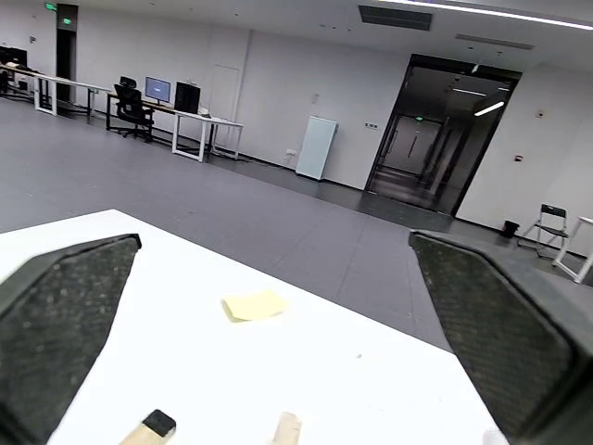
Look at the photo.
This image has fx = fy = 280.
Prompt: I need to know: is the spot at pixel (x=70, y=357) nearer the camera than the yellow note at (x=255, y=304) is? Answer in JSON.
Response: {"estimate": true}

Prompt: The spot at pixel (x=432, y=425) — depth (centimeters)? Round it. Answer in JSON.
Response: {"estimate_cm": 30}

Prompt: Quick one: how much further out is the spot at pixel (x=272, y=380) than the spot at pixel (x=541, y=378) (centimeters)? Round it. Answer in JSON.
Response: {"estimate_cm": 25}

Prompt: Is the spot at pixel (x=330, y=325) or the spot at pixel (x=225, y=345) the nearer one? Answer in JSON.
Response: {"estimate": "spot at pixel (x=225, y=345)"}

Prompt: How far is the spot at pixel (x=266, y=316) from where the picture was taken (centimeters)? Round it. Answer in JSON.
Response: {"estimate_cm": 40}

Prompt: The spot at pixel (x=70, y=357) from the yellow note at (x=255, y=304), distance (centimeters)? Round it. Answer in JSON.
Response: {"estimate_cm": 36}

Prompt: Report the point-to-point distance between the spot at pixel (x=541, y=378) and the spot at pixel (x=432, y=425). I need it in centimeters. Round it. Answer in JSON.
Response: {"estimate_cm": 33}

